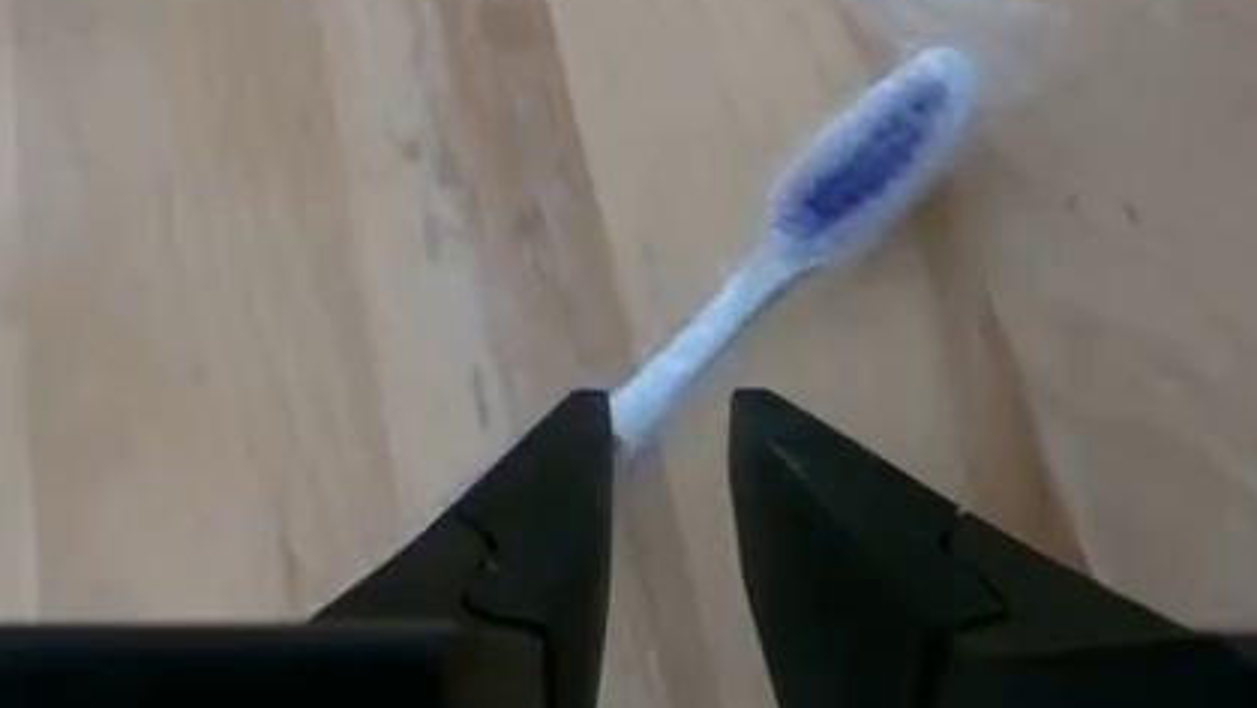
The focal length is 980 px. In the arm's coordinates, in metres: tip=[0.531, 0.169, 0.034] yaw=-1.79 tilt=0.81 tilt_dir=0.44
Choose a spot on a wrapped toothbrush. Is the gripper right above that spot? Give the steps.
Wrapped toothbrush: pixel (793, 253)
Going straight down, the gripper lands at: (754, 438)
Offset right in the image ~ 0.007 m
Offset up in the image ~ 0.024 m
Image right, in the arm's axes = (cos(yaw), sin(yaw)) = (cos(-1.79), sin(-1.79)) = (-0.217, -0.976)
Image up, in the arm's axes = (-sin(yaw), cos(yaw)) = (0.976, -0.217)
Move = offset right * image right + offset up * image up = 0.007 * (-0.217, -0.976) + 0.024 * (0.976, -0.217) = (0.022, -0.012) m
Goal = tip + move = (0.531, 0.169) + (0.022, -0.012) = (0.553, 0.157) m
Distance to move = sqrt(0.022**2 + (-0.012)**2) = 0.025 m
Lined up (within 0.02 m)? 0.025 >= 0.02, so no
